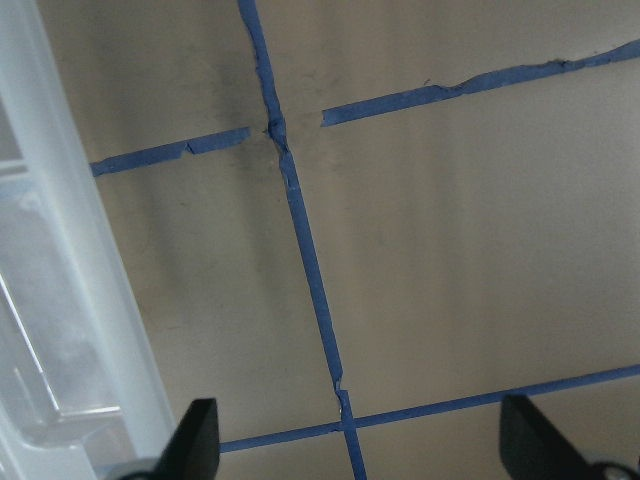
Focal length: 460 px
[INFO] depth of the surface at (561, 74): 28.3 centimetres
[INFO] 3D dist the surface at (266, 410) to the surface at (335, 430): 5.9 centimetres
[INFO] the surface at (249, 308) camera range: 33.4 centimetres
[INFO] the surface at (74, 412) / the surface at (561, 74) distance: 42.3 centimetres
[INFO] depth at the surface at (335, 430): 37.4 centimetres
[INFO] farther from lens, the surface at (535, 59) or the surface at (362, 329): the surface at (362, 329)
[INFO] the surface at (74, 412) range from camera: 36.0 centimetres
